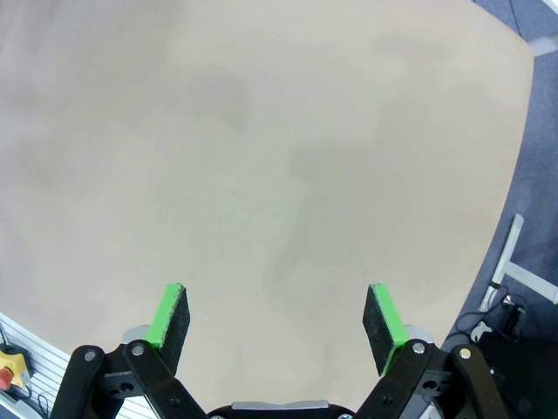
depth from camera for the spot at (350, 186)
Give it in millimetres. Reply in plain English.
Looking through the camera, the spot at (350, 186) is about 307 mm away.

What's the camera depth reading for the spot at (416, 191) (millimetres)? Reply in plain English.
From the lens, the spot at (416, 191) is about 311 mm away.

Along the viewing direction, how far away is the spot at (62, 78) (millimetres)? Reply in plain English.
Looking through the camera, the spot at (62, 78) is about 275 mm away.

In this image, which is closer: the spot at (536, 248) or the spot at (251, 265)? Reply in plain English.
Depth-wise, of the spot at (536, 248) and the spot at (251, 265), the nearer is the spot at (251, 265).

